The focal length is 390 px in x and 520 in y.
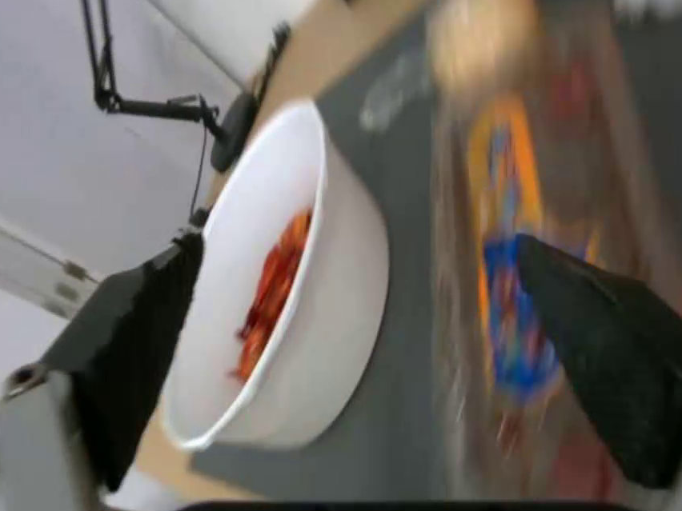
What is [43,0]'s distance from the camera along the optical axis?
78.3 centimetres

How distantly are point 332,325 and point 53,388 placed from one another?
7.85 inches

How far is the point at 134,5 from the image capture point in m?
0.853

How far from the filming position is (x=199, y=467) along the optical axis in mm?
441

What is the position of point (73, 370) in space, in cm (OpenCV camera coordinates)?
(-5.0, 1.6, 7.1)

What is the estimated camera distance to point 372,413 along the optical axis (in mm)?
295

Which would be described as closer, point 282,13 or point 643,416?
point 643,416

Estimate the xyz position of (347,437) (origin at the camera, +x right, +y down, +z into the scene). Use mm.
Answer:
(5, 107, 304)

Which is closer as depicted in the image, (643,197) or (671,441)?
(671,441)

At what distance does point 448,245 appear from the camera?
0.280 m

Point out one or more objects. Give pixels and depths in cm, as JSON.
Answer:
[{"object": "dark mat", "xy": [404, 409], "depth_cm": 27.6}]

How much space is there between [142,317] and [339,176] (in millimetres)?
204

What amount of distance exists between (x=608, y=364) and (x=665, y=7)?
0.220 meters

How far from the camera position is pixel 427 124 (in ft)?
1.148

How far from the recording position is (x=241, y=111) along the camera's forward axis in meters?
0.786

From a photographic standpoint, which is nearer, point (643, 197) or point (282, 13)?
point (643, 197)

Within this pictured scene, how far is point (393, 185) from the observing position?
0.357 m

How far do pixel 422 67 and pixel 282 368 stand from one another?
10.86 inches
